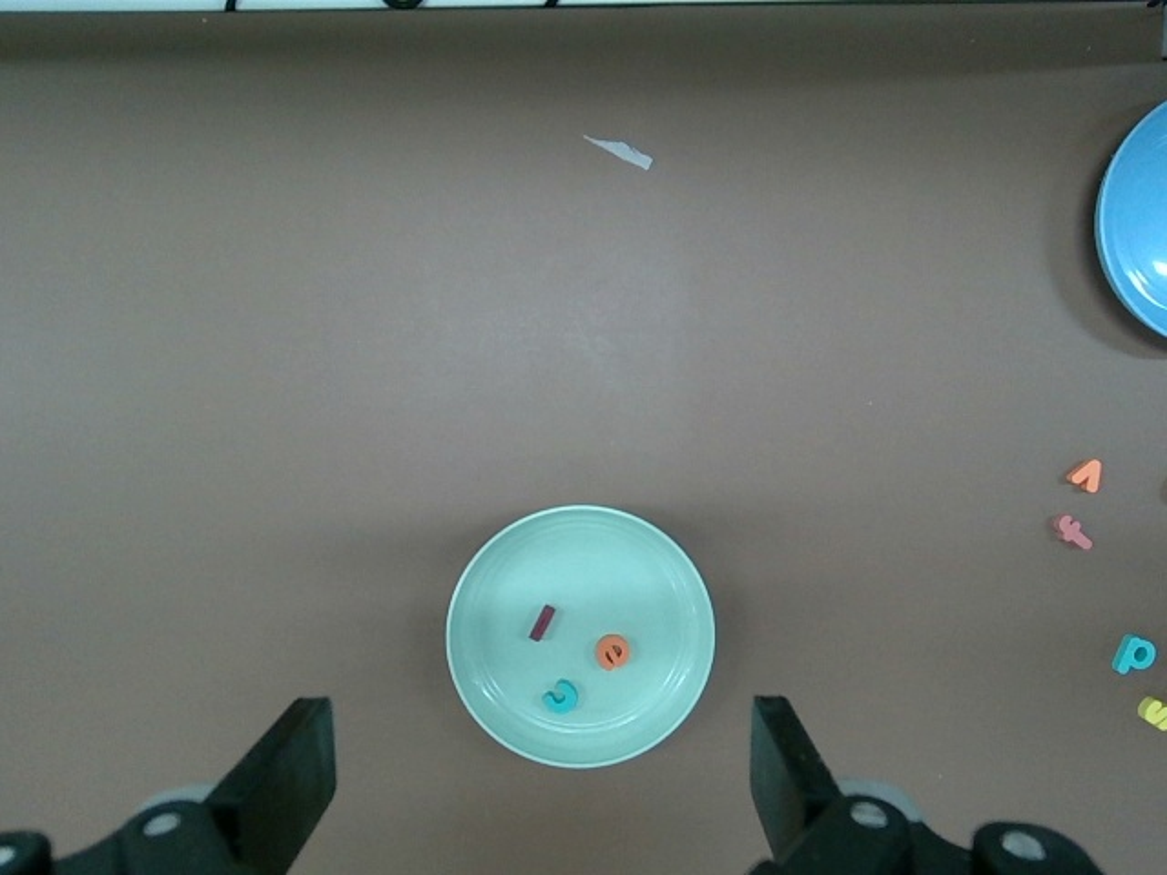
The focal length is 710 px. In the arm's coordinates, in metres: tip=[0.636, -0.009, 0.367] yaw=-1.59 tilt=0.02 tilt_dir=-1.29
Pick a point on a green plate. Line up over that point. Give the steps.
Green plate: pixel (613, 575)
Going straight down, the gripper lands at: (564, 488)
Error right in the picture ~ 0.035 m
Error up in the picture ~ -0.066 m
Picture right, in the arm's axes = (cos(yaw), sin(yaw)) = (cos(-1.59), sin(-1.59)) = (-0.019, -1.000)
Picture up, in the arm's axes = (-sin(yaw), cos(yaw)) = (1.000, -0.019)
Move = error right * picture right + error up * picture up = 0.035 * (-0.019, -1.000) + (-0.066) * (1.000, -0.019) = (-0.067, -0.034) m
Goal = tip + move = (0.636, -0.009) + (-0.067, -0.034) = (0.569, -0.043) m
Distance to move = sqrt((-0.067)**2 + (-0.034)**2) = 0.075 m
Already lined up (within 0.02 m)? 0.075 >= 0.02, so no
